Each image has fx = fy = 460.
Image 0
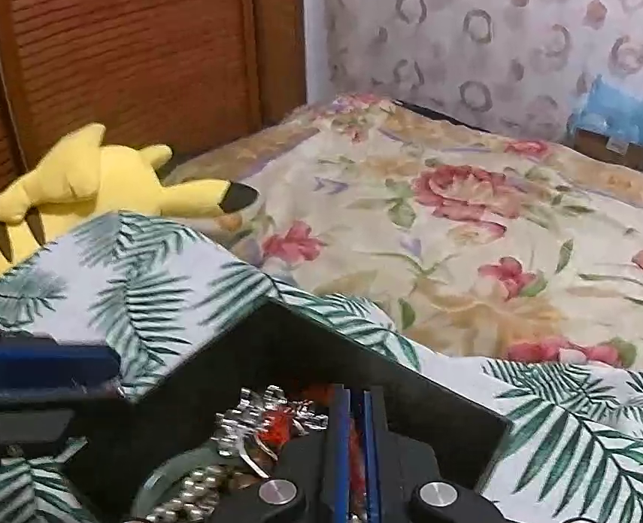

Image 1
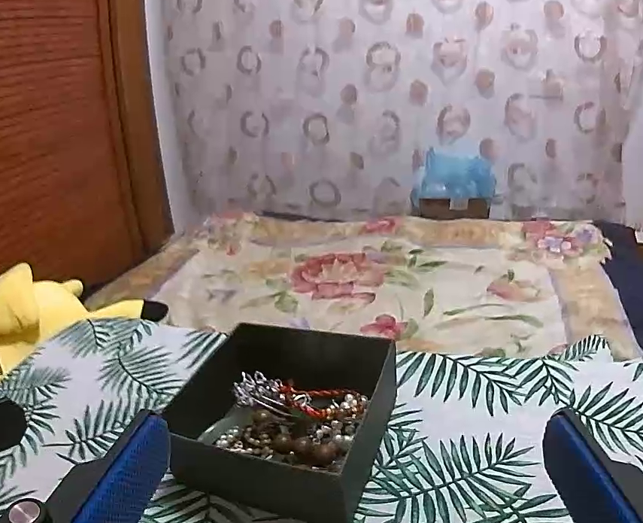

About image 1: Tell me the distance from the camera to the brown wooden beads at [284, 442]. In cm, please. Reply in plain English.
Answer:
The brown wooden beads at [284, 442] sit 27cm from the camera.
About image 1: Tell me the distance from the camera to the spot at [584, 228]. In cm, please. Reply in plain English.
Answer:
Relative to the camera, the spot at [584, 228] sits at a depth of 130cm.
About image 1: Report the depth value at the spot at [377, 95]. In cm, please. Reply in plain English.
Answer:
Seen from the camera, the spot at [377, 95] lies at a depth of 202cm.
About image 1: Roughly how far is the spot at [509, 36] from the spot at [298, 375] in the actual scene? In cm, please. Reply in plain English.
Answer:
The spot at [509, 36] and the spot at [298, 375] are 195cm apart.
